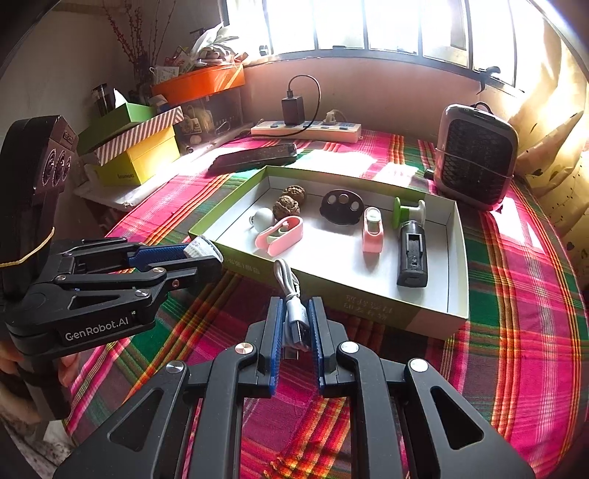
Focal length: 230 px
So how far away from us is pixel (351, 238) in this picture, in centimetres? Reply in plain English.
Close to 21.9 cm.
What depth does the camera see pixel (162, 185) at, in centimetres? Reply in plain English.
Somewhere near 38.7 cm.
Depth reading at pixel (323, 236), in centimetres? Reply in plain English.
22.5 cm.
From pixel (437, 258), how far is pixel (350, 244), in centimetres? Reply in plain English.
Best guess: 9.0 cm.
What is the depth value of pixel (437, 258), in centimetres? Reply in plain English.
Looks like 18.7 cm.
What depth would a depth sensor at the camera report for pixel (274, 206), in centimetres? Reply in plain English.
23.6 cm or so.
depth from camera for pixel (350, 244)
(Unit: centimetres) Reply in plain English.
Around 21.4 cm.
